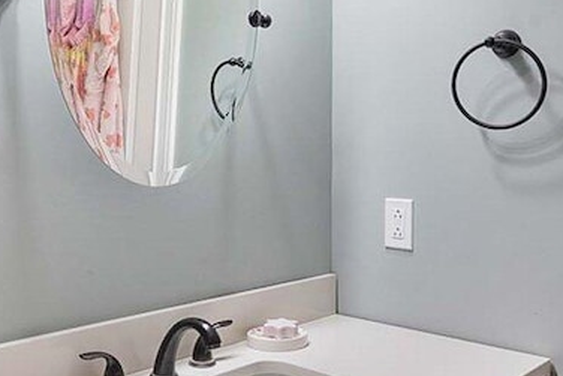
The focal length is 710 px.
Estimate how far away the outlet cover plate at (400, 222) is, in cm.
173.5
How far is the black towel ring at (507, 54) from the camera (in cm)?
151.8
